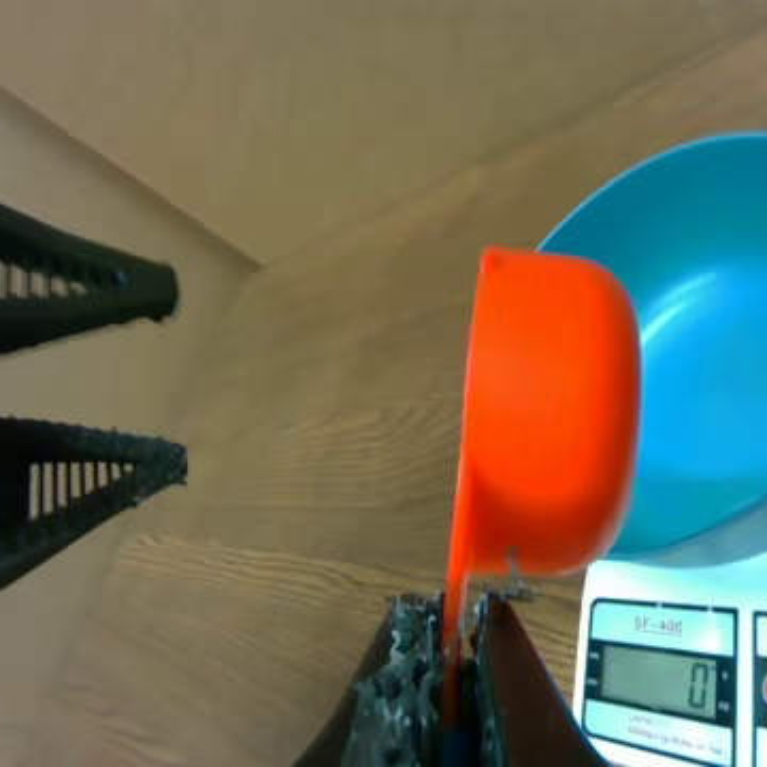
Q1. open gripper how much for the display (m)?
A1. About 0.022m.

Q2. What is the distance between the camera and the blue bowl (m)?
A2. About 0.287m from the camera.

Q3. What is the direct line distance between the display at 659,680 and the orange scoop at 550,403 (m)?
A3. Approximately 0.224m.

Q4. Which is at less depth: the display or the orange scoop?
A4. I'd say the orange scoop.

